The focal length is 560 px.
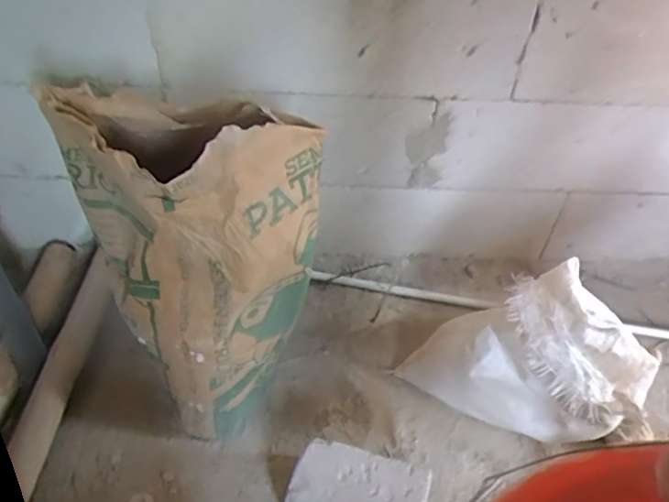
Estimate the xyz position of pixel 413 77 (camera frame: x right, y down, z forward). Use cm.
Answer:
(12.8, -28.0, 89.8)

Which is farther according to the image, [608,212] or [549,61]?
[608,212]

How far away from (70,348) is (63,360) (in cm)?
2.1

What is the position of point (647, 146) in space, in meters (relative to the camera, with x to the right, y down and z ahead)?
(0.564, -0.189, 1.005)

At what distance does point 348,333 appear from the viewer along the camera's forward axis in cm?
108.5

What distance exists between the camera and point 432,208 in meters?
1.11

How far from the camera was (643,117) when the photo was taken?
0.97 metres

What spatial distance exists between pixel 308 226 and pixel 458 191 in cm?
41.6

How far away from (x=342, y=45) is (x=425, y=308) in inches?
21.13

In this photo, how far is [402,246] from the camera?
1177 millimetres

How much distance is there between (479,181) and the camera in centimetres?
106.4

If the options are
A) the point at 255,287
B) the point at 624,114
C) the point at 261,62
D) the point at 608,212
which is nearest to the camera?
the point at 255,287

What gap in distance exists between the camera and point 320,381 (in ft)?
3.30

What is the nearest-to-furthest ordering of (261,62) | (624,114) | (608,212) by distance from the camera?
(261,62) < (624,114) < (608,212)

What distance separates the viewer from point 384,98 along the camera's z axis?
3.055ft

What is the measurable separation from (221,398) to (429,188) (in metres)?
0.54

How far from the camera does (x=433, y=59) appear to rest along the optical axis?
34.50 inches

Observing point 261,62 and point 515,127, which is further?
point 515,127

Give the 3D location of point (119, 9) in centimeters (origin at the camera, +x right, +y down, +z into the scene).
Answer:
(-35.7, -40.2, 92.8)

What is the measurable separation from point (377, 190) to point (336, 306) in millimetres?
245

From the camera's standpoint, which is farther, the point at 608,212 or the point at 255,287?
the point at 608,212

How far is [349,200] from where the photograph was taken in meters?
1.09

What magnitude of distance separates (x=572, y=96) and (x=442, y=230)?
0.35 m
